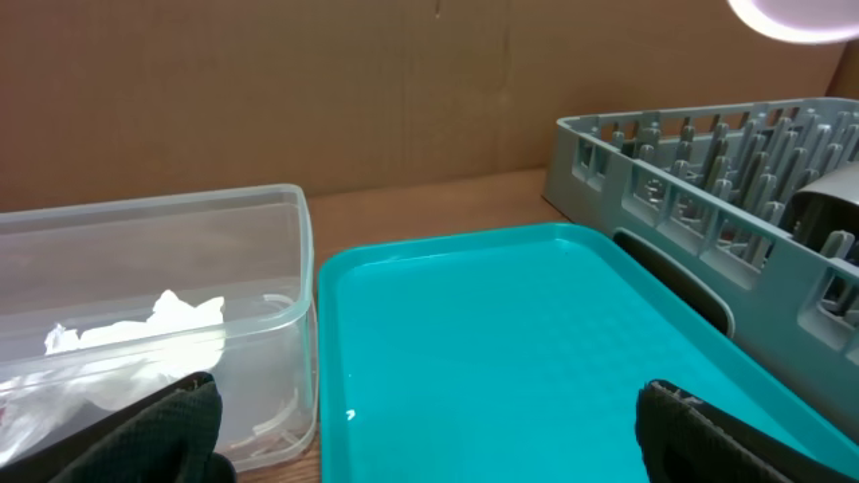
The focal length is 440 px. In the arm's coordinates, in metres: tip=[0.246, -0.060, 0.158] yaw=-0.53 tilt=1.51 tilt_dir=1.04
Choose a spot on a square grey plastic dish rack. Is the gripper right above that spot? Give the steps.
Square grey plastic dish rack: pixel (673, 199)
Going straight down, the gripper lands: below the picture
Offset right in the picture ≈ 0.220 m
Offset up in the picture ≈ 0.295 m
Picture right, in the arm's axes = (cos(yaw), sin(yaw)) = (cos(-0.53), sin(-0.53)) = (0.863, -0.506)
Picture up, in the arm's axes = (-sin(yaw), cos(yaw)) = (0.506, 0.863)
Move = offset right · picture right + offset up · picture up = 0.220 · (0.863, -0.506) + 0.295 · (0.506, 0.863) = (0.339, 0.143) m
Goal = tip + move = (0.246, -0.060) + (0.339, 0.143) = (0.585, 0.083) m
Length of the move = √(0.339² + 0.143²) = 0.368 m
Lined up (within 0.02 m)? 0.368 ≥ 0.02, so no
